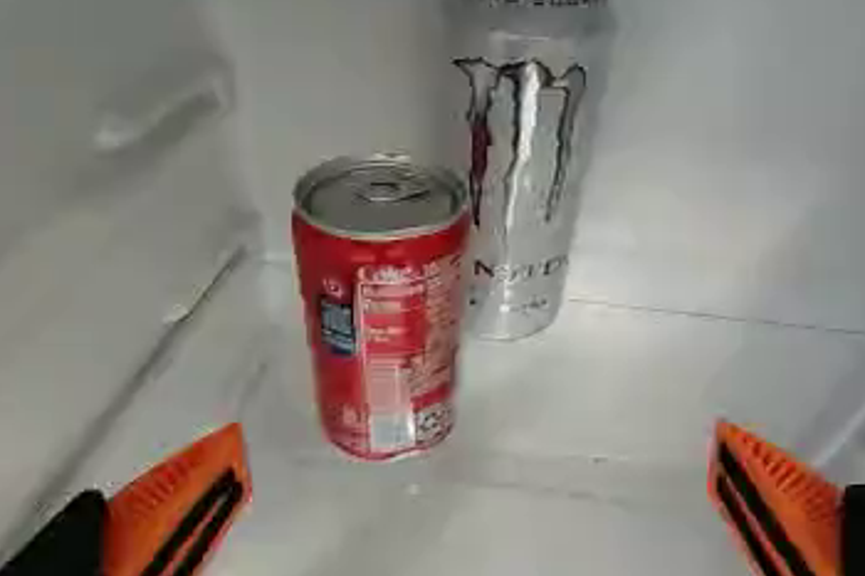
Question: Looking from the camera, should the label 'the red can at 381,223 is on the right of the tall silver can at 530,23' be rejected?
Answer: yes

Question: If the image were rotated 90 degrees counterclockwise, would the red can at 381,223 be above or below the tall silver can at 530,23?
Answer: below

